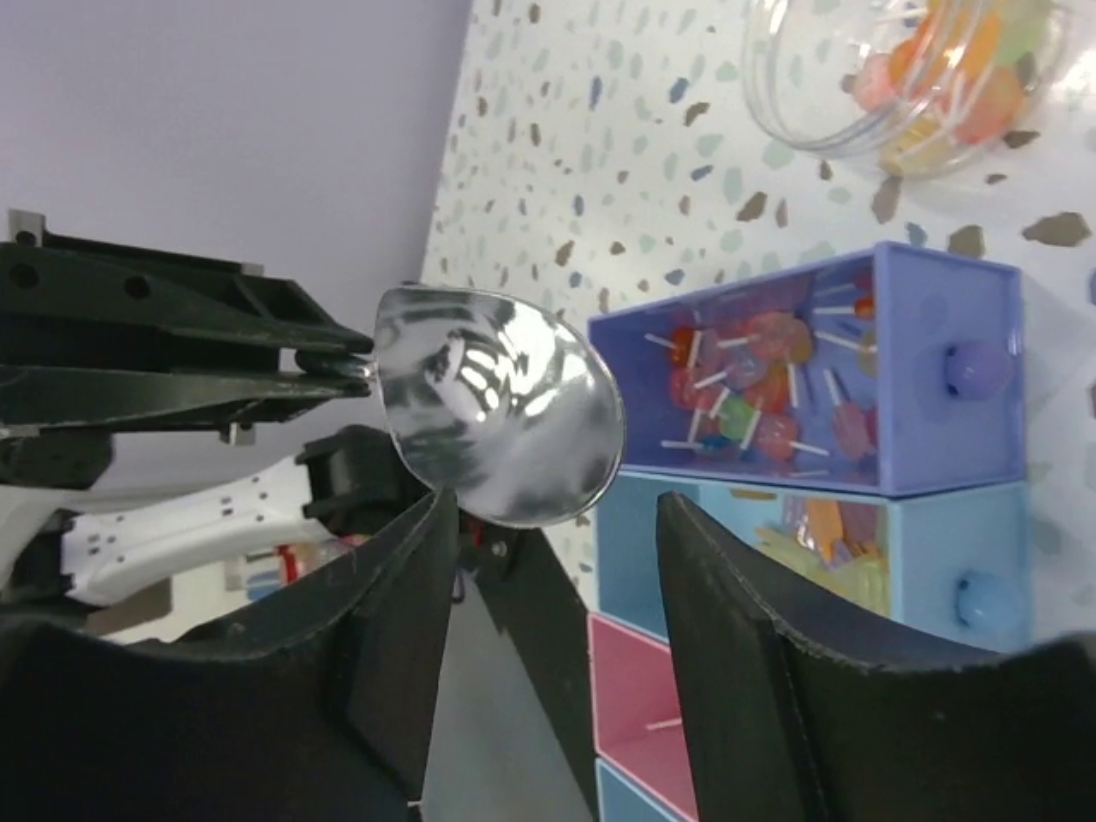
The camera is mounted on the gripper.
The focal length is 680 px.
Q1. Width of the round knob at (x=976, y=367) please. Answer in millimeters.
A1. 19

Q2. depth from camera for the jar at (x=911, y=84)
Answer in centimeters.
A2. 22.7

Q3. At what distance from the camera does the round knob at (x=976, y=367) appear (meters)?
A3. 0.205

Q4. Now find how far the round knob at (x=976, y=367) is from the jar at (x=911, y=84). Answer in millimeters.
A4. 101

